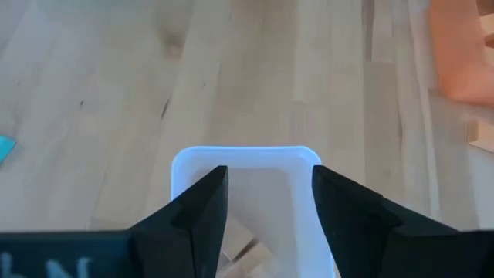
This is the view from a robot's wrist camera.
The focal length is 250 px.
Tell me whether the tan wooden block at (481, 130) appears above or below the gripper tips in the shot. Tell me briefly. In the shot, the tan wooden block at (481, 130) is above the gripper tips.
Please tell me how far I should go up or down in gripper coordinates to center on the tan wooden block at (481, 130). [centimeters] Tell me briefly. It's 4.7 cm down in the gripper's frame.
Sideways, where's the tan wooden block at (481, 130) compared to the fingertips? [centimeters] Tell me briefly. It's 29.6 cm to the right.
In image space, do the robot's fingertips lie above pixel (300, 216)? Yes.
